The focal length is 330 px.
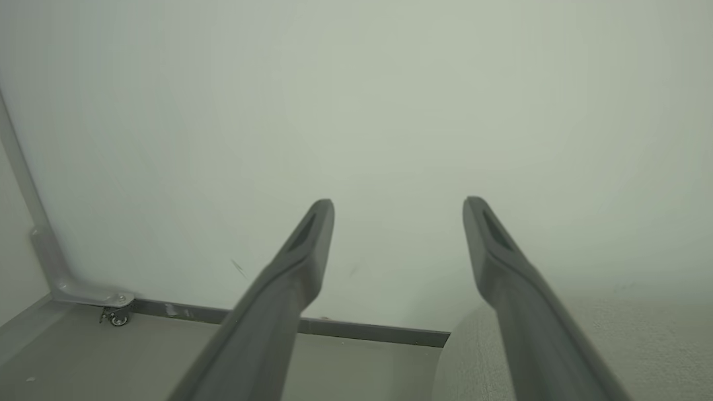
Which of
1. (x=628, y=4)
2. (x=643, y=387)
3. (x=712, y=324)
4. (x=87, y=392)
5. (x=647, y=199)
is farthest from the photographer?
(x=87, y=392)

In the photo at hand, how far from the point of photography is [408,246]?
2.260 feet

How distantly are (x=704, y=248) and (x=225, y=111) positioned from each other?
37.68 inches

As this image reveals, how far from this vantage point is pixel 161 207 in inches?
30.46

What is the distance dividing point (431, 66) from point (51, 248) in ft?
3.277

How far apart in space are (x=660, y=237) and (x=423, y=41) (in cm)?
57.4

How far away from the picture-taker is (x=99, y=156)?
757 millimetres

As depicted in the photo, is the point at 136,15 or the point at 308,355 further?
the point at 308,355

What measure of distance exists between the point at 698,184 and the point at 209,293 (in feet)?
3.471

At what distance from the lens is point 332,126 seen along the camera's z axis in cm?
62.6

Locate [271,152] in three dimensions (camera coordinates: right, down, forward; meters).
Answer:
(-0.163, -0.095, 0.672)

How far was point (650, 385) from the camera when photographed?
0.859 feet

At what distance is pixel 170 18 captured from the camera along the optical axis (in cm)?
62.0

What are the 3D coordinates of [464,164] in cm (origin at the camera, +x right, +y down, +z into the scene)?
(20.2, -6.9, 59.9)

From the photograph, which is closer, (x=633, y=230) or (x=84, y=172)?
(x=633, y=230)

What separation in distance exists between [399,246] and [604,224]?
1.303 ft

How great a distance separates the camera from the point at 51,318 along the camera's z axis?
2.856 feet

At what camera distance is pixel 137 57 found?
2.162ft

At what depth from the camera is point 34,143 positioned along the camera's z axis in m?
0.780

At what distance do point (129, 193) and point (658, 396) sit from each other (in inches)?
37.58

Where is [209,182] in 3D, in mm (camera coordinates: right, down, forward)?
(-306, -38, 725)

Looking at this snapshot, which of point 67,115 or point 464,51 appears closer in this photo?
point 464,51

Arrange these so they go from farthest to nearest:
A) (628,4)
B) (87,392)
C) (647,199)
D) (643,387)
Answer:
(87,392) > (647,199) > (628,4) > (643,387)
